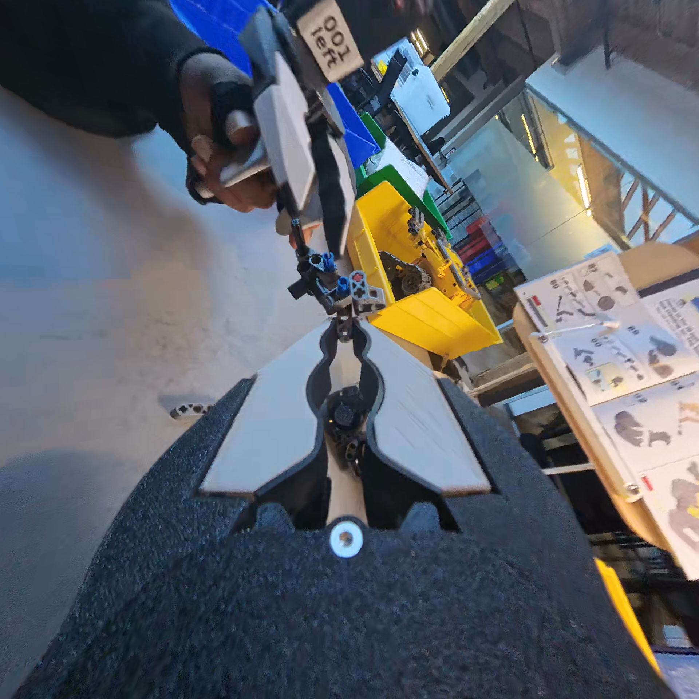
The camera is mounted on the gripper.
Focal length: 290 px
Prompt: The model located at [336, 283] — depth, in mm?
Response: 136 mm.

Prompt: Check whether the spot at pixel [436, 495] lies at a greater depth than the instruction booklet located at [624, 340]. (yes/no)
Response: no

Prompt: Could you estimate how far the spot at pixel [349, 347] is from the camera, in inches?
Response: Depth: 13.6 in.

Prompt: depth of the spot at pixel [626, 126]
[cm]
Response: Somewhere near 360.1 cm.

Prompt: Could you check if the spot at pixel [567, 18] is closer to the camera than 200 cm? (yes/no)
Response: no

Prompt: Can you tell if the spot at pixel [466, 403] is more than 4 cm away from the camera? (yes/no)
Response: yes

